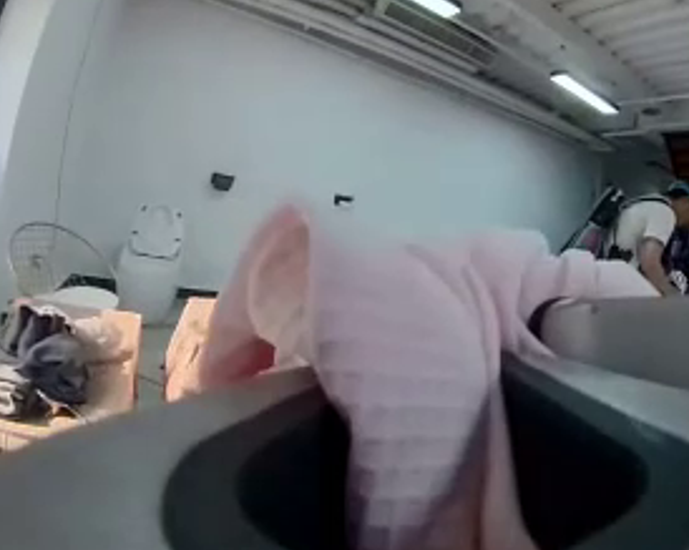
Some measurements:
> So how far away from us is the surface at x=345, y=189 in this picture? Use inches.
That's 140.6 inches.
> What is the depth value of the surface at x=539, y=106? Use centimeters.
The depth is 390.8 centimeters.
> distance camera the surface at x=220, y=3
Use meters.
Depth: 2.691 meters.
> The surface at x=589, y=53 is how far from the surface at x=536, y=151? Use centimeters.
Roughly 208.7 centimeters in a straight line.
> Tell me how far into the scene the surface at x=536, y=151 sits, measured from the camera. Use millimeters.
About 4405 millimeters from the camera.
